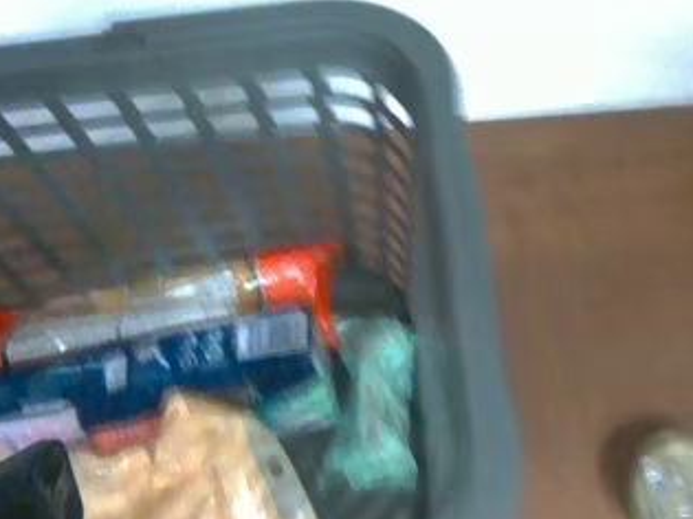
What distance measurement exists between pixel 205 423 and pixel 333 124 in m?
0.203

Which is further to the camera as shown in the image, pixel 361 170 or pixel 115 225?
pixel 115 225

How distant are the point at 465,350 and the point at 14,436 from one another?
0.331 m

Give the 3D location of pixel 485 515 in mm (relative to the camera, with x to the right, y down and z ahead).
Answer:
(49, 89, 248)

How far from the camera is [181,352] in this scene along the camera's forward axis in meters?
0.488

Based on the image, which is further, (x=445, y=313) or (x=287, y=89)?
(x=287, y=89)

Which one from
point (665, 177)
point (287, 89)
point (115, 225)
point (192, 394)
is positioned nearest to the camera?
point (287, 89)

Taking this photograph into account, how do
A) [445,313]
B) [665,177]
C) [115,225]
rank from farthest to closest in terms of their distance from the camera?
[665,177] → [115,225] → [445,313]

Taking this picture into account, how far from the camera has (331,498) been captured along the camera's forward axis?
50.7 centimetres

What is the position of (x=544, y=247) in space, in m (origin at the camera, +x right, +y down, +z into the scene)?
(0.170, -0.010, 0.596)

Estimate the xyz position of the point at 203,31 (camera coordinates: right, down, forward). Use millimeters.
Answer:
(-73, -119, 378)

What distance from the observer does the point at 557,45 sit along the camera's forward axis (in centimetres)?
57.8

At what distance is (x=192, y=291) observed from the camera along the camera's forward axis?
0.544 m

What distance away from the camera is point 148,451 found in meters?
0.489

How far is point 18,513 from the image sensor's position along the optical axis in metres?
0.090

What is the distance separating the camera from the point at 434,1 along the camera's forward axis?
21.12 inches

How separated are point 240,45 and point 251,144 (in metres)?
0.077

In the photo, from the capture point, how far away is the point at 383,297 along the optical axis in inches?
21.96

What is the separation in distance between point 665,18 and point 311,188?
32.8 centimetres

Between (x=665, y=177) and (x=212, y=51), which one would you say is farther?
(x=665, y=177)

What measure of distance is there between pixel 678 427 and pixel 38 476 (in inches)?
20.37

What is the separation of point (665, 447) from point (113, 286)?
41.8cm

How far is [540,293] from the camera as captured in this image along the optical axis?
578 mm
